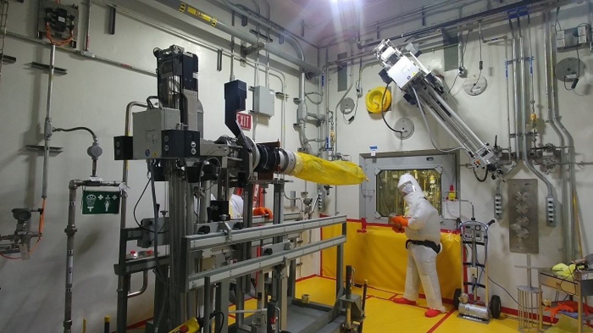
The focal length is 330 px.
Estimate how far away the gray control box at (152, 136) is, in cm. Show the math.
Edges: (156, 107), (156, 158)
Actual size ≈ 28.6 cm
Size in the image = 158 − 107 = 51 px
Depth = focal length × actual size / size in the image = 330 × 28.6 / 51 = 185.1 cm
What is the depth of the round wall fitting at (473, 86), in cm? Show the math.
Edges: (462, 84), (487, 84)
Actual size ≈ 32.1 cm
Size in the image = 487 − 462 = 25 px
Depth = focal length × actual size / size in the image = 330 × 32.1 / 25 = 423.7 cm
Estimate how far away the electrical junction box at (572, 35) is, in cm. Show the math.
Edges: (556, 38), (592, 35)
Actual size ≈ 40.9 cm
Size in the image = √((592 − 556)² + (38 − 35)²) = 36 px
Depth = focal length × actual size / size in the image = 330 × 40.9 / 36 = 374.9 cm
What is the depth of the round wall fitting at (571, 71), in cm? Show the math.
Edges: (554, 69), (585, 69)
Actual size ≈ 33.9 cm
Size in the image = 585 − 554 = 31 px
Depth = focal length × actual size / size in the image = 330 × 33.9 / 31 = 360.9 cm
